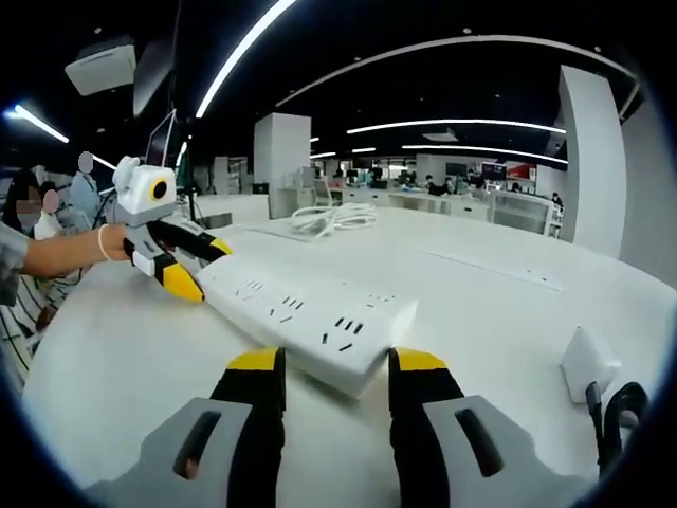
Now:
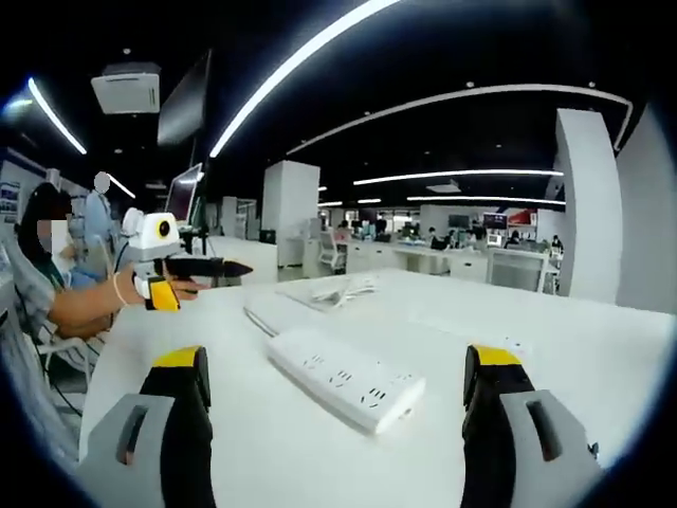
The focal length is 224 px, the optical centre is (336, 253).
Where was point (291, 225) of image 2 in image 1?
[283, 176]
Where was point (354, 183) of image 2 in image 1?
[348, 132]
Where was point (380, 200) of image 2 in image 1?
[374, 149]
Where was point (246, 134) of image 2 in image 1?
[232, 91]
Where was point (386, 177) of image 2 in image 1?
[380, 124]
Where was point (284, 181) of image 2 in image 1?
[274, 134]
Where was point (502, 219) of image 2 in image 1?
[502, 170]
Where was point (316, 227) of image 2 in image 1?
[309, 175]
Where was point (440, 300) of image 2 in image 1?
[443, 232]
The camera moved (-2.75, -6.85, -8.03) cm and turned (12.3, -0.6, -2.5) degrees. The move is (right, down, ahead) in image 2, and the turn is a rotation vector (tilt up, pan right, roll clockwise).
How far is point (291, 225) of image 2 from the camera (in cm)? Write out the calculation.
Match in image 1: (283, 176)
Lens distortion: small
With the camera's turn undone = (283, 176) rotated by (-12.3, 0.6, 2.5) degrees = (290, 225)
Shift in x = 290 - 291 = -1 px, too small to triangulate
Depth: about 465.6 cm
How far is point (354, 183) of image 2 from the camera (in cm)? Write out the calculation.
Match in image 1: (348, 132)
Lens distortion: too large to triangulate
Depth: about 515.6 cm
